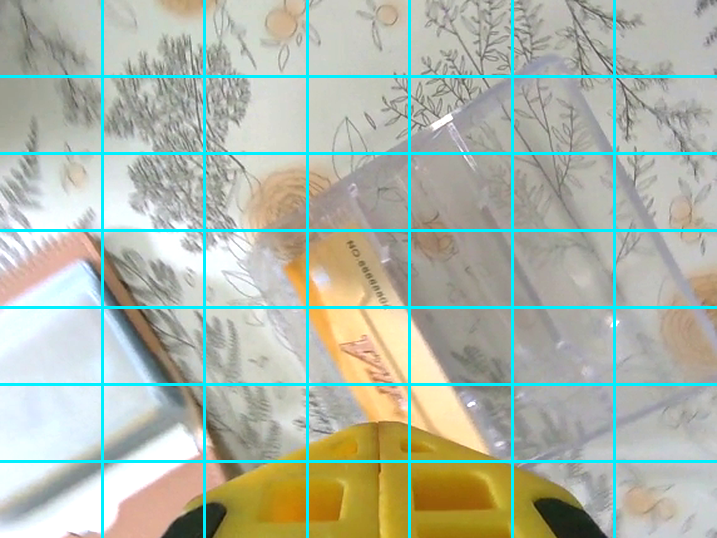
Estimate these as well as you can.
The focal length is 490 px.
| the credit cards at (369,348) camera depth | 17 cm. |
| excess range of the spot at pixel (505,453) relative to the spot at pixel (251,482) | 13 cm. |
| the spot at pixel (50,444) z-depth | 19 cm. |
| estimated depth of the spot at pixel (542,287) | 19 cm. |
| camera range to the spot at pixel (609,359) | 19 cm. |
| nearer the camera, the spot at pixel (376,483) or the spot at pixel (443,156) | The spot at pixel (376,483). |
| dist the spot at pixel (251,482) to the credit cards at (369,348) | 10 cm. |
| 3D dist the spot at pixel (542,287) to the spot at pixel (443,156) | 7 cm. |
